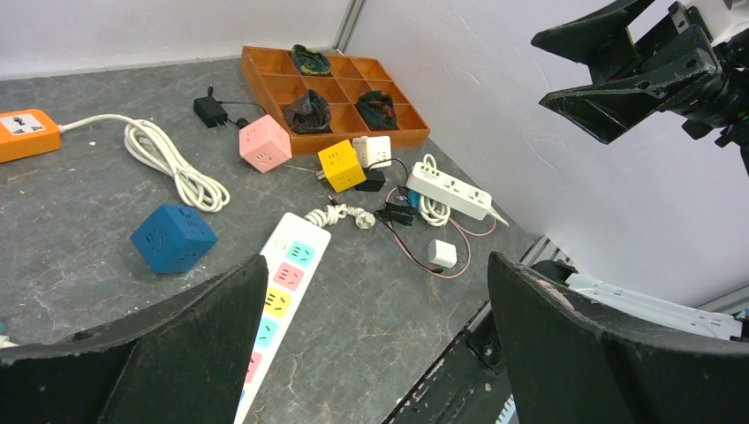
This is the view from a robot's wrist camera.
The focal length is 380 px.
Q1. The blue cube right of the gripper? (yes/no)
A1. No.

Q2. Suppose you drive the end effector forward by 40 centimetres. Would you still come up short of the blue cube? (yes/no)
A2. No.

